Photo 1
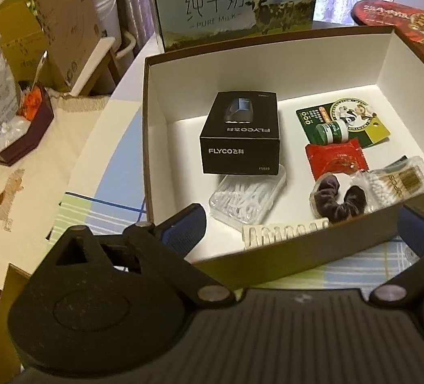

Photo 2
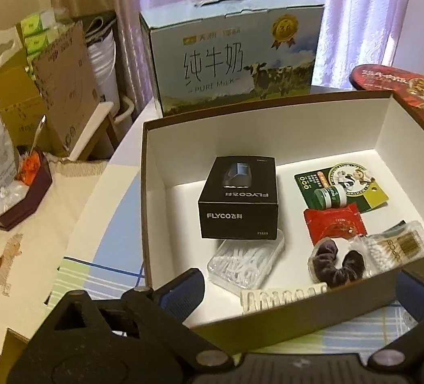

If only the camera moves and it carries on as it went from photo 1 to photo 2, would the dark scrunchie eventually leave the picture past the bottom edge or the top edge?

the bottom edge

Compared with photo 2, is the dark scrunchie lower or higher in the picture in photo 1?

higher

